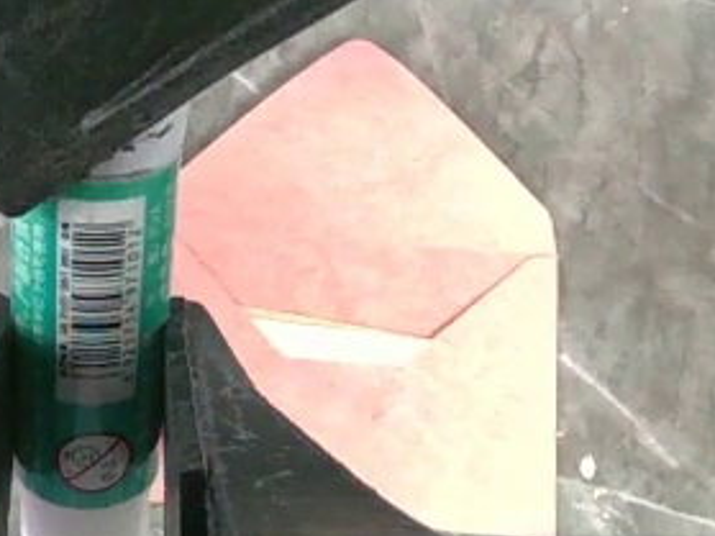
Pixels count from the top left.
distance between the surface at 398,427 and the surface at 631,180 (cm) ... 13.9
distance camera to the surface at 237,473 (cm) ... 8.8
camera depth of the surface at 60,88 (cm) ... 9.9
the surface at 631,180 z distance from camera (cm) ... 47.4
the surface at 398,427 distance to camera (cm) ... 44.4
